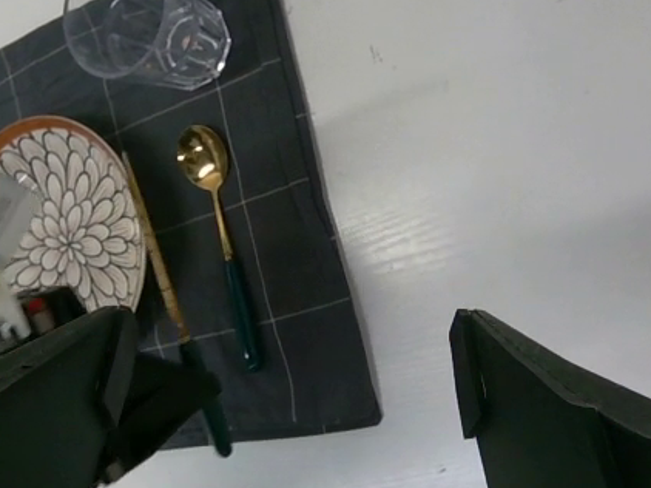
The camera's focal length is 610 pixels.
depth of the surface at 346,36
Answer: Around 41.1 cm
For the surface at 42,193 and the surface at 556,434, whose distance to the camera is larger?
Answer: The surface at 42,193
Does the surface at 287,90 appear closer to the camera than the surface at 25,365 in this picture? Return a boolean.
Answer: False
